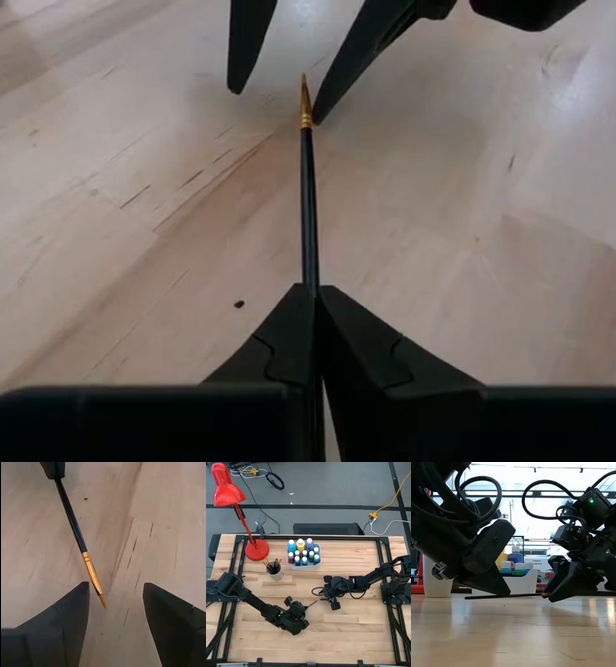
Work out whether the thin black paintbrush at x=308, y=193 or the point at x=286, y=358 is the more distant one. The thin black paintbrush at x=308, y=193
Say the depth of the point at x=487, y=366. About 12.5 cm
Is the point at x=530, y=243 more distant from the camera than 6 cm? Yes
